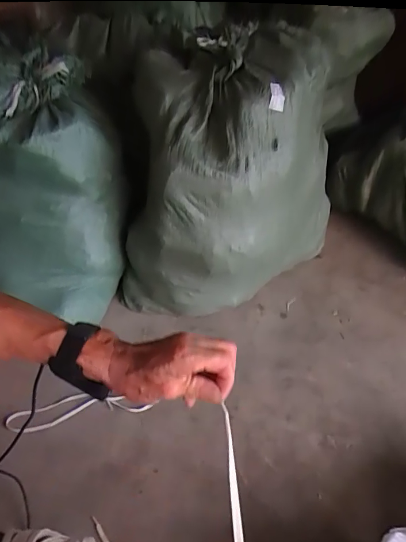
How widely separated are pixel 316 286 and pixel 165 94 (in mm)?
799

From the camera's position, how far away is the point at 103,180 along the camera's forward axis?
1.115m

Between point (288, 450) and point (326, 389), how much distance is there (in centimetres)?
20.4

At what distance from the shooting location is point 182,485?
2.815 ft

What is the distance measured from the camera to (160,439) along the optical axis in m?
0.934

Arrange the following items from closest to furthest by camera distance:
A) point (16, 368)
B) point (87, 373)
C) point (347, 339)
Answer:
point (87, 373), point (16, 368), point (347, 339)

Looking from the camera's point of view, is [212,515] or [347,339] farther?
[347,339]

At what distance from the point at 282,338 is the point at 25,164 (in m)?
0.879

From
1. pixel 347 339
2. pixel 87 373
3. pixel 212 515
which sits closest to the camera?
pixel 87 373

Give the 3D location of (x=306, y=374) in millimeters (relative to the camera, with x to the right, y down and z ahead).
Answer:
(290, 288, 1104)

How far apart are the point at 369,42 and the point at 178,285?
3.489ft

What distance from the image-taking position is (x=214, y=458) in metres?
0.892

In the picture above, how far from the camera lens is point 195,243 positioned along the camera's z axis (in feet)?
3.229

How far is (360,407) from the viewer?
1039mm

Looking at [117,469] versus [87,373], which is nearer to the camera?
[87,373]

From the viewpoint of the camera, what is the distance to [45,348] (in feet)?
1.287

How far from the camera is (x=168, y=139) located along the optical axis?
0.953m

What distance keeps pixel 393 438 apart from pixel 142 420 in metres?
0.623

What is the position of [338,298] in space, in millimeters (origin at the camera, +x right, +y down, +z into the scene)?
(448, 92, 1307)

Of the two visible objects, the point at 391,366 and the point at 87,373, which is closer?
the point at 87,373

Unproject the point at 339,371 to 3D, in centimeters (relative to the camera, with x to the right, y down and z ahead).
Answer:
(37.6, 27.7, 109.3)

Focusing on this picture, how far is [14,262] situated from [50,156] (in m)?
0.326

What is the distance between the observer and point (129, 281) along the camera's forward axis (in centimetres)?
124.9
